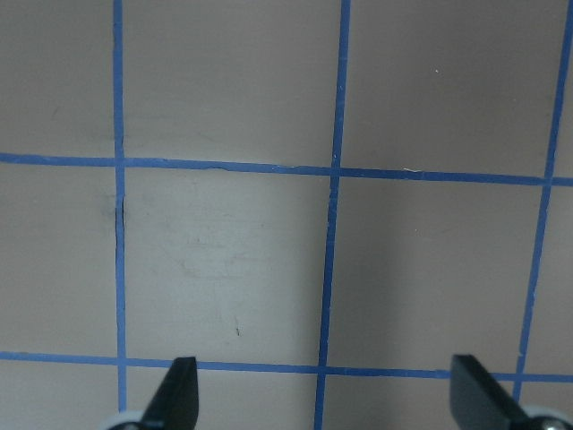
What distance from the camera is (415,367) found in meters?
0.50

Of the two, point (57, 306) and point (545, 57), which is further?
point (57, 306)

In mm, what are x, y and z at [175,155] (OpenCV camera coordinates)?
(-127, -65, 460)

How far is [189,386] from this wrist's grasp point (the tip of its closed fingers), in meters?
0.05

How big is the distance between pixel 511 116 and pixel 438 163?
94 millimetres

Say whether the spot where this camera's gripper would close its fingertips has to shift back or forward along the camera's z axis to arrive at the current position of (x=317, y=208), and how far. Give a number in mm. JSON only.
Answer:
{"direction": "forward", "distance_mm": 310}

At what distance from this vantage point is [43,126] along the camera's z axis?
17.88 inches

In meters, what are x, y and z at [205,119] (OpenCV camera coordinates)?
(-0.093, -0.104, 0.454)

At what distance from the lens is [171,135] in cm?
45.7

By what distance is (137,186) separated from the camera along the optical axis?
465 millimetres

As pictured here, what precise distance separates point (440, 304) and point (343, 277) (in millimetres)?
120

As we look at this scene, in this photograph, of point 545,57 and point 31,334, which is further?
point 31,334

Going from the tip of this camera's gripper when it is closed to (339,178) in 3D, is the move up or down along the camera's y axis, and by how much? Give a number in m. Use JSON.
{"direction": "up", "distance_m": 0.098}

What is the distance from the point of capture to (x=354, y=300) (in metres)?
0.49

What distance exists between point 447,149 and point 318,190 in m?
0.15

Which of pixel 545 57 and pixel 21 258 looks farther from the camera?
pixel 21 258

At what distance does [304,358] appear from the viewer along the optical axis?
49.7cm

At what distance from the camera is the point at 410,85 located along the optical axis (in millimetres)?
451

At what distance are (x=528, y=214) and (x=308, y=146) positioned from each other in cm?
26.4

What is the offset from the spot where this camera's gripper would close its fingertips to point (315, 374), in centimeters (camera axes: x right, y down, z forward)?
(1.9, 13.6, 34.0)

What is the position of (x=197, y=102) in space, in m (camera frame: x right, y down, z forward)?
(-0.101, -0.122, 0.452)

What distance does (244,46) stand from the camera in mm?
443

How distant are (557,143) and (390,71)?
0.20m

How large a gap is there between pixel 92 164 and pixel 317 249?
26.9 centimetres

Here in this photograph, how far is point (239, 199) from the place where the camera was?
18.43 inches
